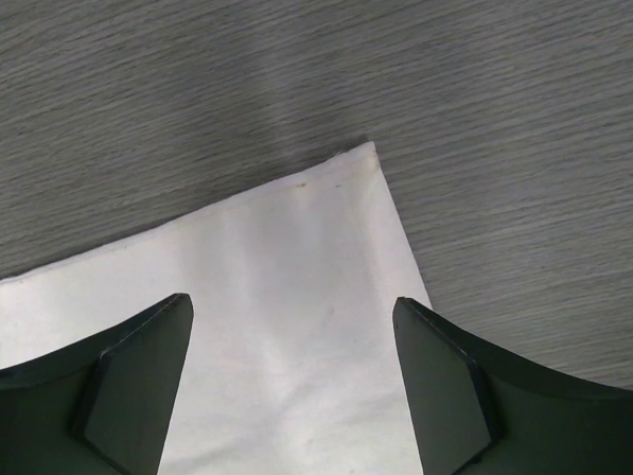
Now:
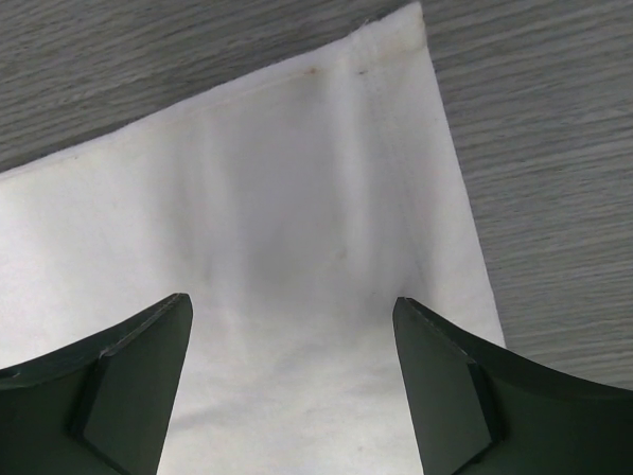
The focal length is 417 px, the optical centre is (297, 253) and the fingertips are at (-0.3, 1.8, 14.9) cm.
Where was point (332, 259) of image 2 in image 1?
[322, 315]
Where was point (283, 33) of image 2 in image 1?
[281, 158]
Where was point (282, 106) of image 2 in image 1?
[282, 208]
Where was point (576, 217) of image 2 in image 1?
[495, 279]
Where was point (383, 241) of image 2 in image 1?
[359, 300]
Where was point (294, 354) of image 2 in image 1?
[295, 394]
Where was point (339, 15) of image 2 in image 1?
[320, 147]
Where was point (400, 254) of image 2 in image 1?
[373, 310]
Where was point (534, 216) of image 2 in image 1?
[466, 279]
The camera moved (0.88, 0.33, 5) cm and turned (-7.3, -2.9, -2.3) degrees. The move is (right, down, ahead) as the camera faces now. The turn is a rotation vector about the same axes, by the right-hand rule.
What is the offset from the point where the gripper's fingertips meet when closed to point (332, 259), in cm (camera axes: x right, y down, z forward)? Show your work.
Same point in image 1: (322, 315)
Lens distortion: small
Corrected for the turn = (322, 315) rotated by (7.3, 2.9, 2.3) degrees = (341, 263)
Disparity in x = 341 − 332 = 9 px, too small to triangulate
Estimated depth ≈ 15.2 cm
Right of the camera = (x − centre x) × depth / focal length = (332 − 297) × 15.2 / 417 = 1.3 cm
Down from the camera = (y − centre y) × depth / focal length = (259 − 253) × 15.2 / 417 = 0.2 cm
From the fingertips = (right, down, depth) − fingertips = (1.3, 0.2, 15.2) − (-0.3, 1.8, 14.9) = (1.6, -1.6, 0.3) cm
Between the fingers? maybe
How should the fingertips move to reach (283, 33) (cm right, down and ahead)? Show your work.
Same point in image 1: (281, 158)
Lens distortion: small
Corrected for the turn = (281, 158) rotated by (7.3, 2.9, 2.3) degrees = (307, 100)
Disparity in y = 100 − 33 = 67 px
Pixels from centre = 100 − 253 = -153 px
Depth = (focal length × move down − pixels from centre × move ahead) / disparity = (417 × 0.33 − (-153) × 5) / 67 = (137.61 − (-765)) / 67 = 902.61 / 67 = 13.5 cm
Right of the camera = (x − centre x) × depth / focal length = (283 − 297) × 13.5 / 417 = -0.5 cm
Down from the camera = (y − centre y) × depth / focal length = (33 − 253) × 13.5 / 417 = -7.1 cm
From the fingertips = (right, down, depth) − fingertips = (-0.5, -7.1, 13.5) − (-0.3, 1.8, 14.9) = (-0.2, -8.9, -1.4) cm
Between the fingers? no
